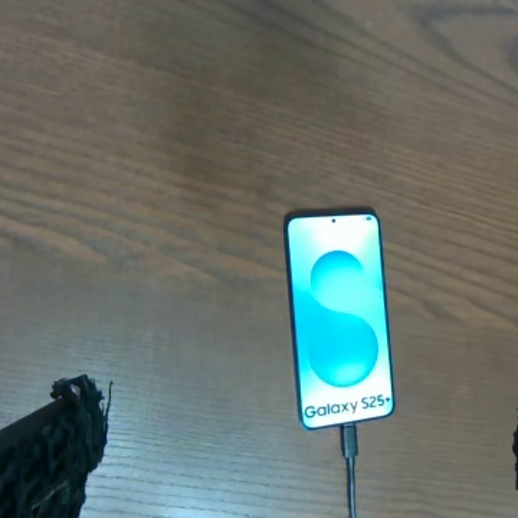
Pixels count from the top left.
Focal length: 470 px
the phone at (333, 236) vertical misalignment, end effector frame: 0.068 meters down
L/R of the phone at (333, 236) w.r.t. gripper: right
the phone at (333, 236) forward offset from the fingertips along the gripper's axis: 0.256 meters
